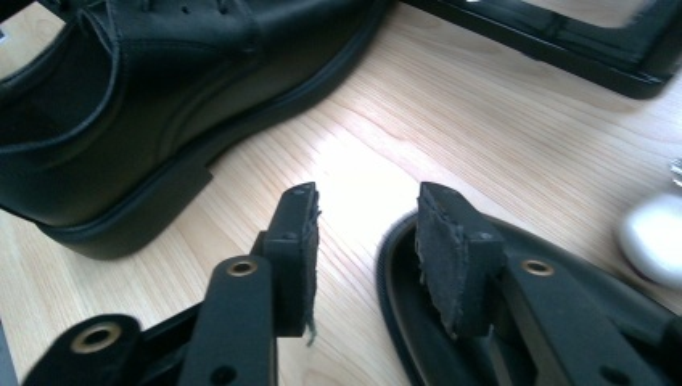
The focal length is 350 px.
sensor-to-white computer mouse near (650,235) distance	0.140 m
